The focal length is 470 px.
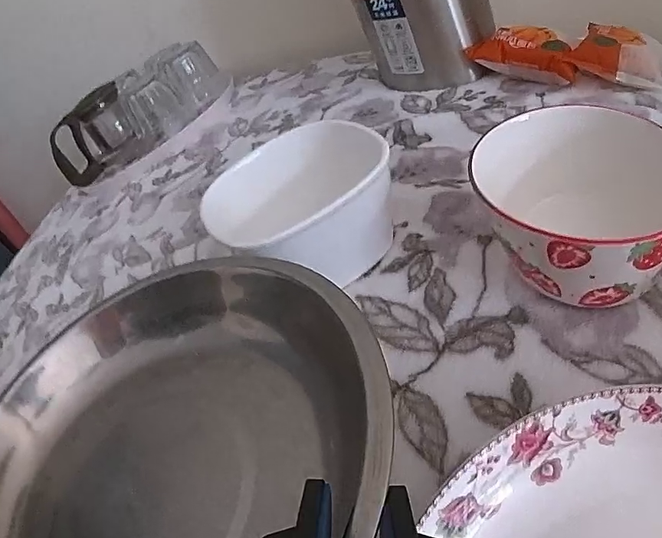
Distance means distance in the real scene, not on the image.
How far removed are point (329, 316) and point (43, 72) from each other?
986 millimetres

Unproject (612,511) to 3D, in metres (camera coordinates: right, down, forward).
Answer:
(0.107, 0.085, 0.136)

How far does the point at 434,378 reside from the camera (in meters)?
0.212

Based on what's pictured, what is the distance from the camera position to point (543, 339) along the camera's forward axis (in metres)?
0.204

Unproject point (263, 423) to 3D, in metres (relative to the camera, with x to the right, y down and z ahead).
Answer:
(-0.026, 0.058, 0.170)

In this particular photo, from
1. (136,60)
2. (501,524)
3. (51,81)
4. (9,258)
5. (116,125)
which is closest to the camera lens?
(501,524)

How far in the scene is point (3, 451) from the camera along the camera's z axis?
195 millimetres

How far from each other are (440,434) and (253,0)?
2.022 ft

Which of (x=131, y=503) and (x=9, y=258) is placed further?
(x=9, y=258)

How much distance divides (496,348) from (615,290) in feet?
0.208

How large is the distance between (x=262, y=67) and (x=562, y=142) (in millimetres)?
529

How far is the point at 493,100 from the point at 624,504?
332mm

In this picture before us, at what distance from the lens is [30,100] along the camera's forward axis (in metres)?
0.877

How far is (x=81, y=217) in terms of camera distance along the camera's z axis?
55.5cm

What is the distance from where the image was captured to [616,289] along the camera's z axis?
181 mm

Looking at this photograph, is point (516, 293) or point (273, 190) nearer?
point (516, 293)

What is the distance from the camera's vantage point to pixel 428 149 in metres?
0.345

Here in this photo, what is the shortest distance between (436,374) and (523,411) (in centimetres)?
4.6

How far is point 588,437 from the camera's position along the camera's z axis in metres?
0.151

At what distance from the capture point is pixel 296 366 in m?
0.182

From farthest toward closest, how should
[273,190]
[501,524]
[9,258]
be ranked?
[9,258], [273,190], [501,524]

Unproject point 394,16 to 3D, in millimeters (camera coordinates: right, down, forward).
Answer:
(53, -229, 375)

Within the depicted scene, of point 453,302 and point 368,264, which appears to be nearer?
point 453,302
